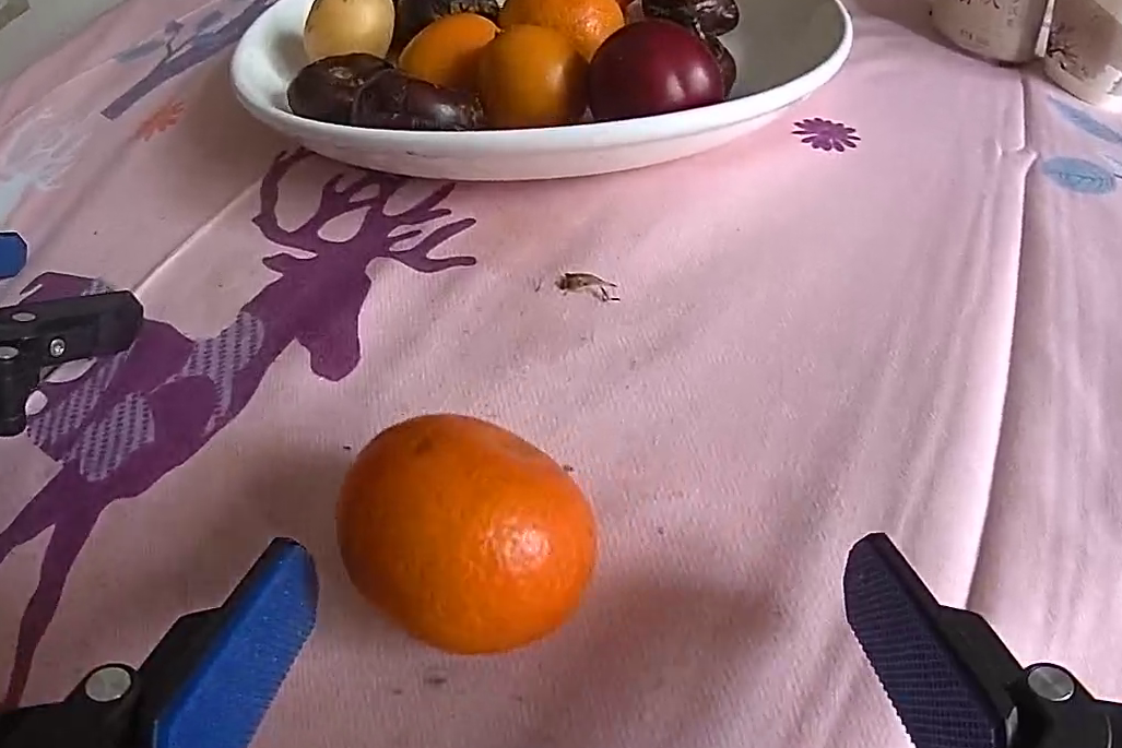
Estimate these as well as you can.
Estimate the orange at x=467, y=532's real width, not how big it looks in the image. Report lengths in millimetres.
Looks like 46mm.

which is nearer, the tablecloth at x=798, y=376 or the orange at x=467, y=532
The orange is closest.

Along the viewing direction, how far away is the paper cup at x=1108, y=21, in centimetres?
About 22.7cm.

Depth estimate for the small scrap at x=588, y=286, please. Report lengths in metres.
It's about 0.184m away.

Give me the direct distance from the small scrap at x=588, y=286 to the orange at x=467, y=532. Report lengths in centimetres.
Just about 9.6cm.

